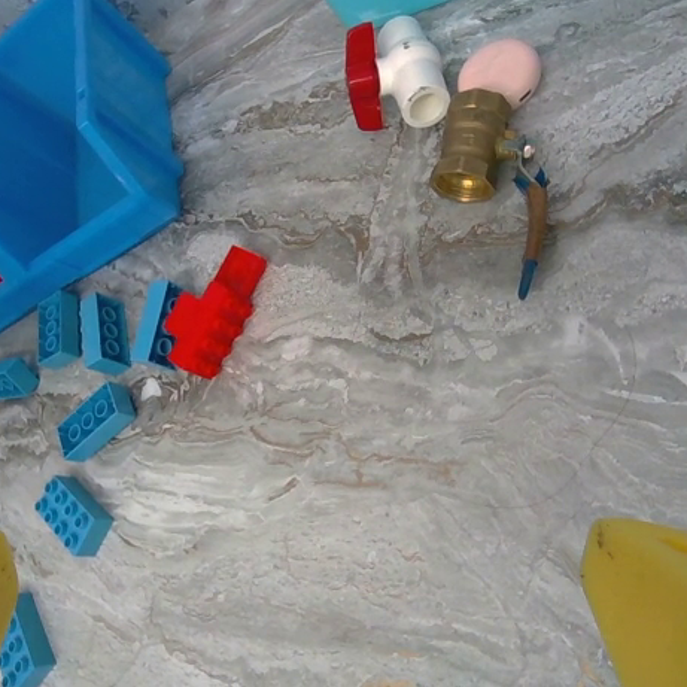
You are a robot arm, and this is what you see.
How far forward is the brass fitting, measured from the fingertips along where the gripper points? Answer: 10.9 in
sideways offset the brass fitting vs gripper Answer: right by 4.1 in
